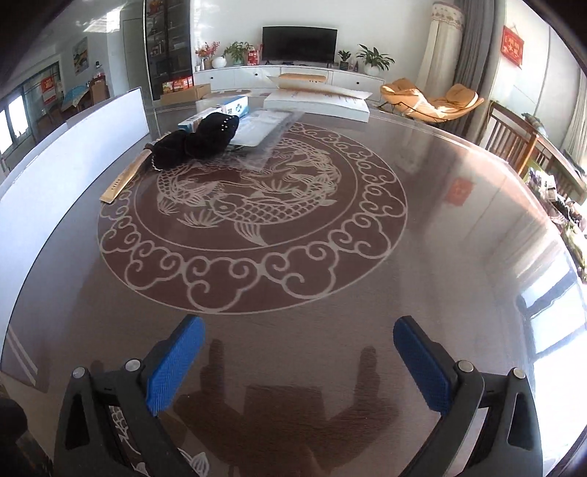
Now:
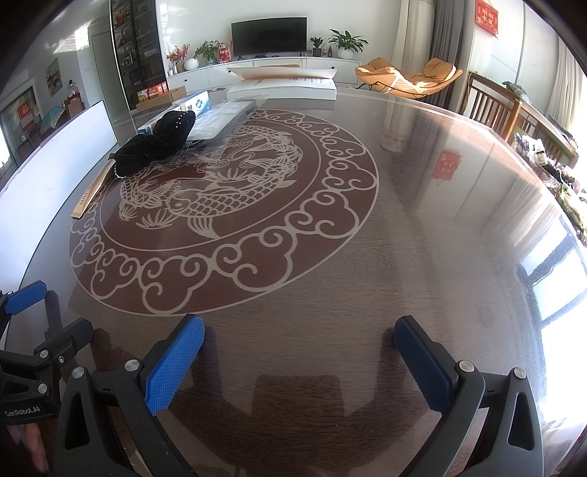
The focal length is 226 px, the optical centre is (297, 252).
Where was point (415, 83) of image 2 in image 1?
[436, 107]
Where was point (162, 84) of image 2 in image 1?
[188, 79]
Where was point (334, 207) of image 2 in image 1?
[370, 230]
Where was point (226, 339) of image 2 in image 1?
[275, 339]
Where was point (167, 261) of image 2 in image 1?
[214, 261]
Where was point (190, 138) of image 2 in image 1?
[232, 142]
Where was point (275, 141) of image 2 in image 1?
[315, 158]
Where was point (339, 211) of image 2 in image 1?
[374, 234]
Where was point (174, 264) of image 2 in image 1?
[222, 265]
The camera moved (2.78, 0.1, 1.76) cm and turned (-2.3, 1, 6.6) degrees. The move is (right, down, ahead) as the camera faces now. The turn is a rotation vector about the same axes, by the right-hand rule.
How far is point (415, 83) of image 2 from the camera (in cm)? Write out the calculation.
In image 1: (436, 107)
Lens distortion: too large to triangulate
Estimated depth ≈ 129.4 cm
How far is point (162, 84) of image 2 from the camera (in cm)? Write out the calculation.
In image 1: (188, 79)
Lens distortion: too large to triangulate
Estimated depth ≈ 188.0 cm
